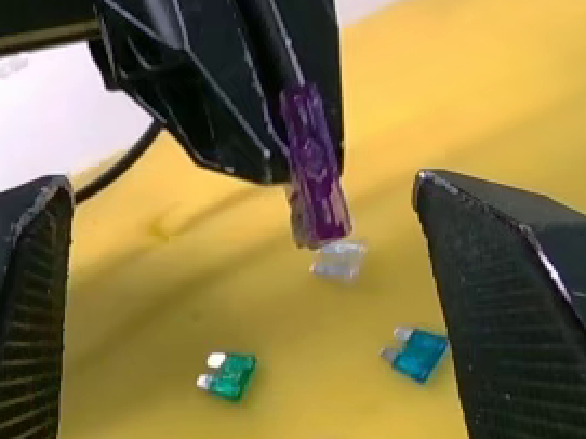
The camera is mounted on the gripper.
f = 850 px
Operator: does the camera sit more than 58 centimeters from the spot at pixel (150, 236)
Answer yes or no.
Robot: No.
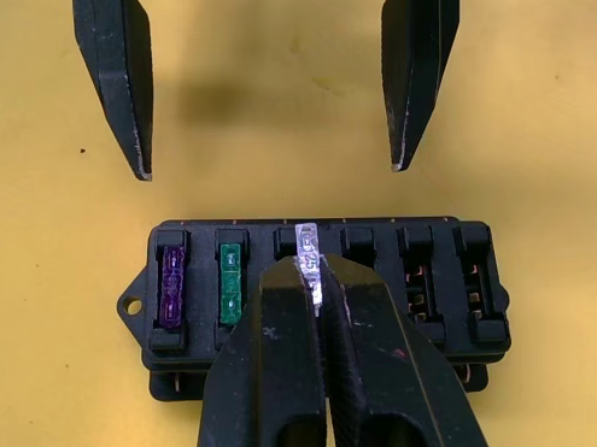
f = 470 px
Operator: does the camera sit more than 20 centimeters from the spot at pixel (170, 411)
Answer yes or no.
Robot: No.
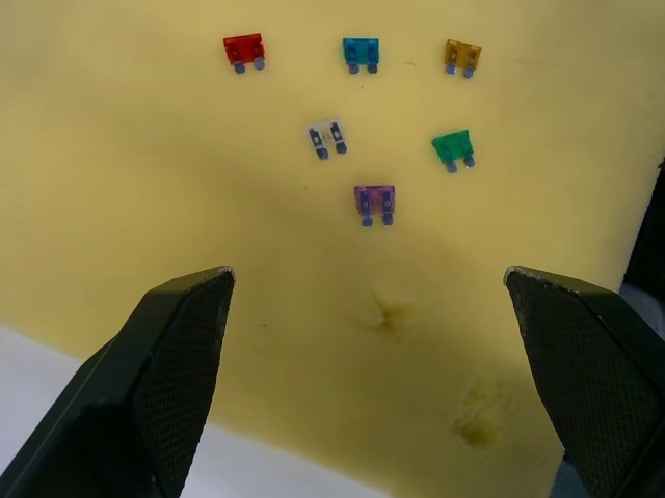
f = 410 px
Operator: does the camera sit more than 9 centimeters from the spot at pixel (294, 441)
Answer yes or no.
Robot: Yes.
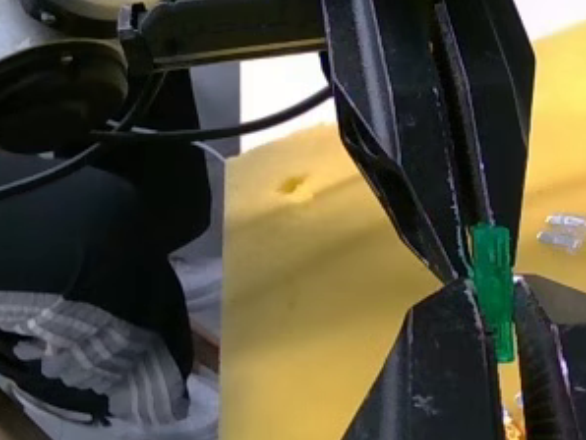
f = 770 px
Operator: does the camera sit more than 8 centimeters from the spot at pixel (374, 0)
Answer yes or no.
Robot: Yes.
